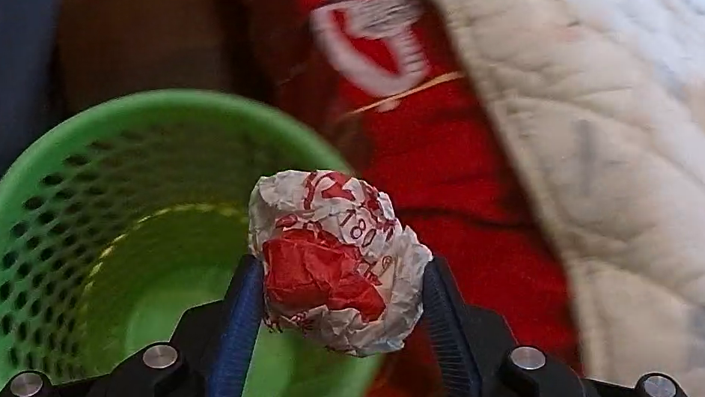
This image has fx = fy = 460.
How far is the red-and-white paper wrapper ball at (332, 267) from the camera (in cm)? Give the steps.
Actual size ≈ 4.4 cm
Edge pixels: (318, 341), (350, 176)
Size in pixels = √((350 - 318)² + (341 - 176)²) = 168 px
Depth = focal length · actual size / size in pixels = 460 · 4.4 / 168 = 12.0 cm
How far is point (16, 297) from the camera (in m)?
0.250
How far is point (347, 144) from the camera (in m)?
0.369
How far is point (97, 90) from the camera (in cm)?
88.5
